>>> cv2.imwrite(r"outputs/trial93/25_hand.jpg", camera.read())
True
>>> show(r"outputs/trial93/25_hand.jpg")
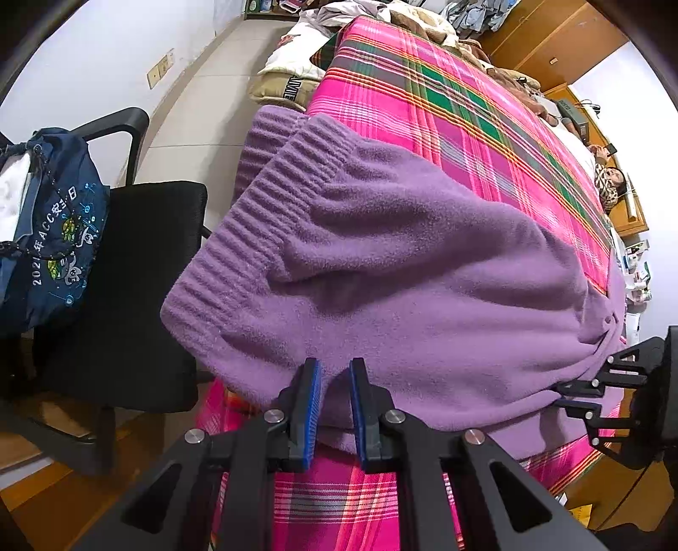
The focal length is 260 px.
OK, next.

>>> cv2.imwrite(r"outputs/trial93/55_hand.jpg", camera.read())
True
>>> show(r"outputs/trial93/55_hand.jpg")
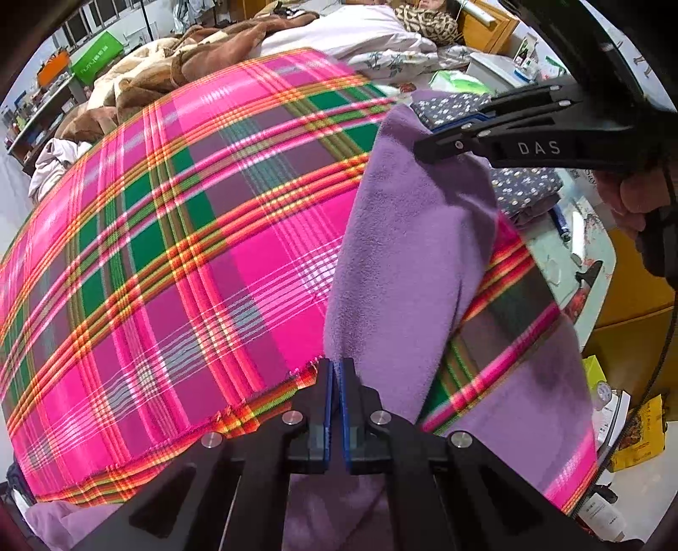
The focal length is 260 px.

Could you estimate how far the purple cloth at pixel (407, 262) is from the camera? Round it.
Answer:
Around 16 centimetres
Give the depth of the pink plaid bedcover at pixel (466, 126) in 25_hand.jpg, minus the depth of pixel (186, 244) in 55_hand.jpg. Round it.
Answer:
4 centimetres
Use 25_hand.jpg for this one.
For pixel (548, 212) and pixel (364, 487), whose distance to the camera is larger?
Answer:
Pixel (548, 212)
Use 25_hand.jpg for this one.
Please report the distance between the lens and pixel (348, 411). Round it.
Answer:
Around 12 centimetres
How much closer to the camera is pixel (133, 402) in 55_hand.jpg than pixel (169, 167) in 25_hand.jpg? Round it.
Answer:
63 centimetres
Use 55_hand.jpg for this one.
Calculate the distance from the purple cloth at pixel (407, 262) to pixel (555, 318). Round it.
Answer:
Around 15 centimetres
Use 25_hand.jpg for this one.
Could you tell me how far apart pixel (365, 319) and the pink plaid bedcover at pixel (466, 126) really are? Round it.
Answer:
Around 25 centimetres
